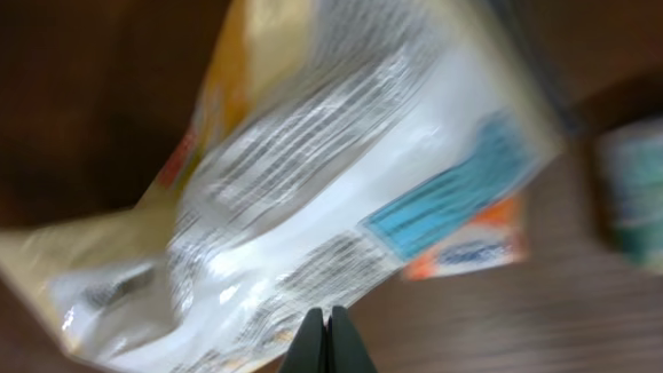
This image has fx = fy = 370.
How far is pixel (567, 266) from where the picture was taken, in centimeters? 19.4 cm
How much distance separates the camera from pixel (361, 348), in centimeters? 7.0 cm
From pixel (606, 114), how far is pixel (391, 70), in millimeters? 114 mm
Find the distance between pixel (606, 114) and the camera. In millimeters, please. 175 mm
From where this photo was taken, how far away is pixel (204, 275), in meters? 0.160 m
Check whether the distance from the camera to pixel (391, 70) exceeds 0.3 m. no
